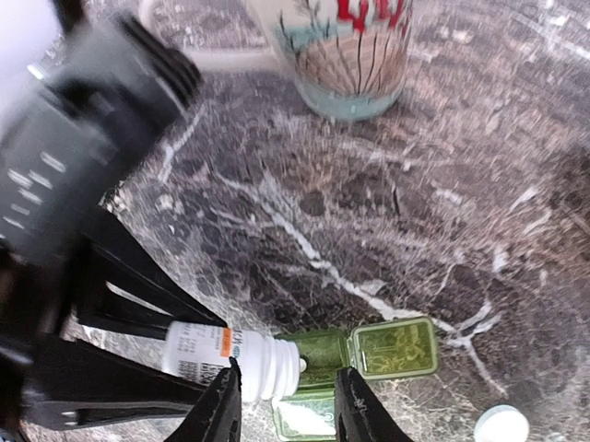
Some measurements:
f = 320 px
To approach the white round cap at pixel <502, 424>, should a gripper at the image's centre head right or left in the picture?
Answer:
right
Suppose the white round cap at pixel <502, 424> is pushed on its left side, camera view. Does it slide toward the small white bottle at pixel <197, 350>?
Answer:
no
